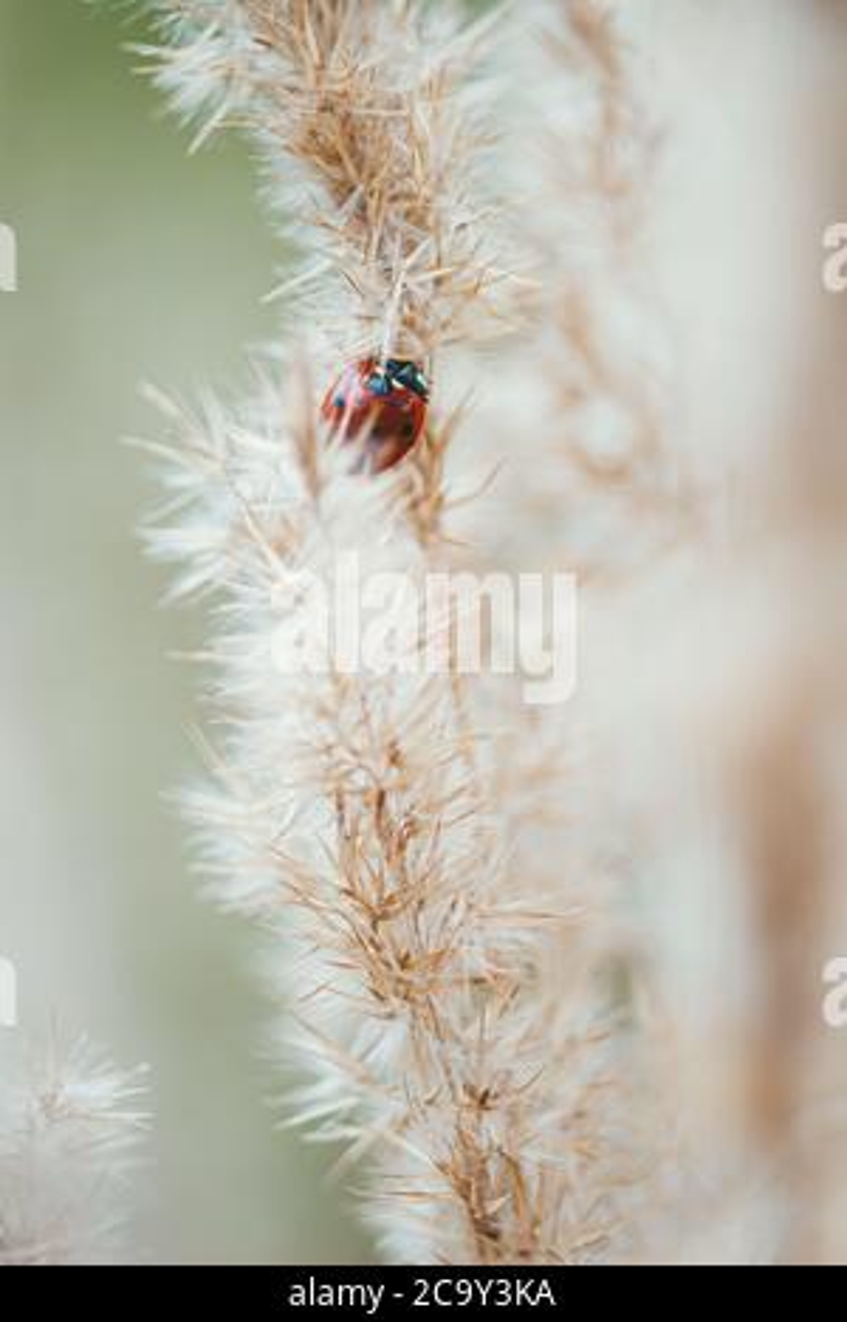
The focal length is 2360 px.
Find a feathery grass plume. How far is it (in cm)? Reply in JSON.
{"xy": [376, 868], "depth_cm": 12.8}
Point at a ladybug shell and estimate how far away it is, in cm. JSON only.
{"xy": [376, 413], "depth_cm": 12.8}
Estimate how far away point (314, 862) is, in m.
0.132
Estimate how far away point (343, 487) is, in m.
0.126
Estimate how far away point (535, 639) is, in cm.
15.8
